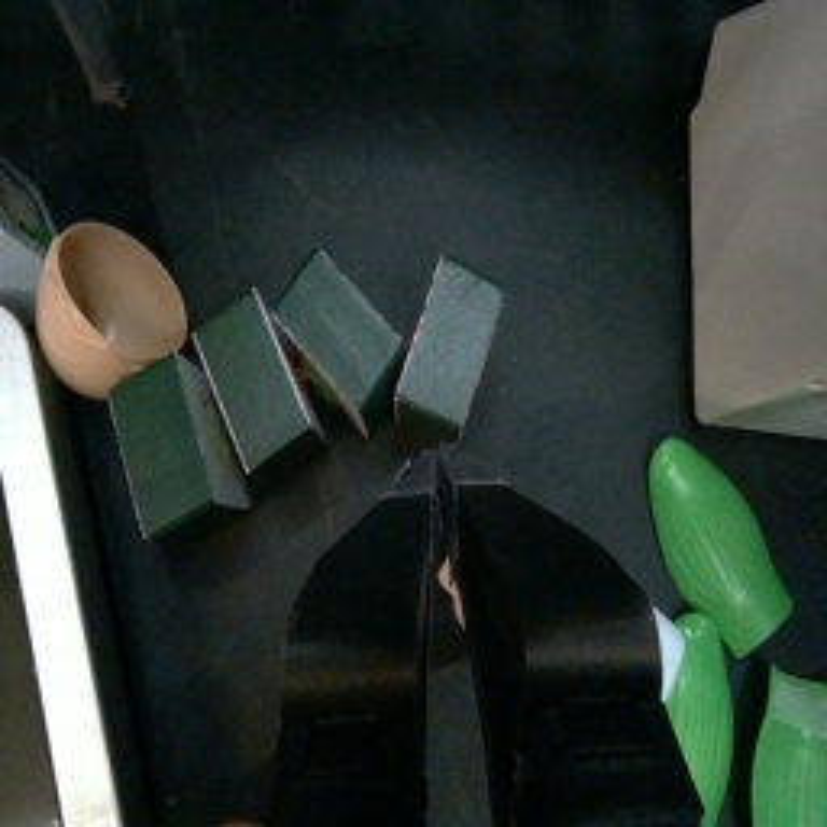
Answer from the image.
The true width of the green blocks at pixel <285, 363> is 2.2 centimetres.
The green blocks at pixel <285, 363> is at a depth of 14.6 centimetres.
